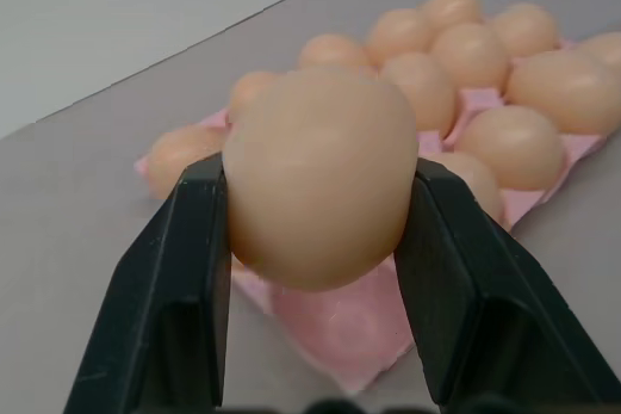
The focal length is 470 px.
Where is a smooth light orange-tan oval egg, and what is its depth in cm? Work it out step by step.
Position in the image: (510, 138)
Opposite edges: (478, 114), (555, 179)
Apparent span = √((555 - 478)² + (179 - 114)²) = 101 px
True span ≈ 3.7 cm
Depth = focal length · true span / apparent span = 470 · 3.7 / 101 = 17.2 cm
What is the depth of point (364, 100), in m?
0.08
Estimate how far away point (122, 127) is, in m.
0.29
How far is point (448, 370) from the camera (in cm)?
6.8
